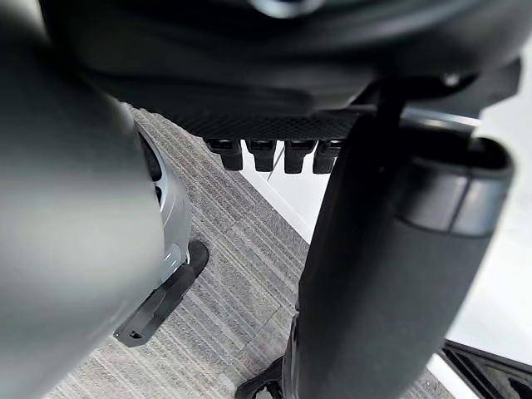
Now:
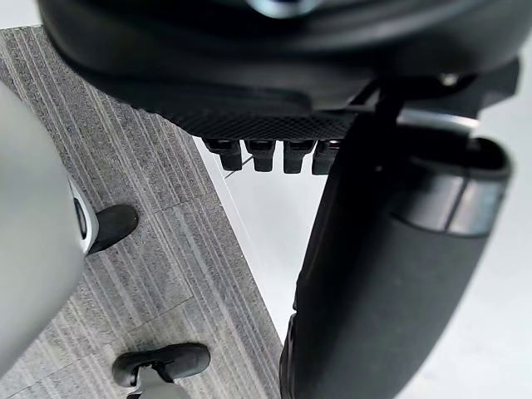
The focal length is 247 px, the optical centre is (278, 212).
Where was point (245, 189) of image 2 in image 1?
[291, 181]
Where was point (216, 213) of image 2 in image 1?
[272, 218]
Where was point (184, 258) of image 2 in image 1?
[259, 271]
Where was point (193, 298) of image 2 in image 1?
[281, 307]
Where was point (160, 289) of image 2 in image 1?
[249, 308]
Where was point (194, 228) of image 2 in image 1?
[258, 239]
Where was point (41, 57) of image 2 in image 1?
hidden
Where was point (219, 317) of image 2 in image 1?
hidden
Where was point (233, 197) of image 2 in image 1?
[282, 196]
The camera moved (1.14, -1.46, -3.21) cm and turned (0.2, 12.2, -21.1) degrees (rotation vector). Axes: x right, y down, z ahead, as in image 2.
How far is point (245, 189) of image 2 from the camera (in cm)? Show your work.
Same point in image 1: (291, 181)
Lens distortion: small
With the camera's turn undone = (291, 181) rotated by (-0.2, -12.2, 21.1) degrees = (250, 179)
Shift in y = 179 - 189 = -10 px
Pixels from centre = 179 - 212 = -33 px
Depth = (focal length * move down - pixels from centre * move ahead) / shift = (247 * (-1.46) - (-33) * (-3.21)) / (-10) = (-360.62 - 105.93) / (-10) = -466.55 / (-10) = 46.7 cm
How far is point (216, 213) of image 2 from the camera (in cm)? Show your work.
Same point in image 1: (272, 218)
Lens distortion: small
With the camera's turn undone = (272, 218) rotated by (-0.2, -12.2, 21.1) degrees = (217, 207)
Shift in y = 207 - 213 = -6 px, too small to triangulate
Depth ~ 62.5 cm
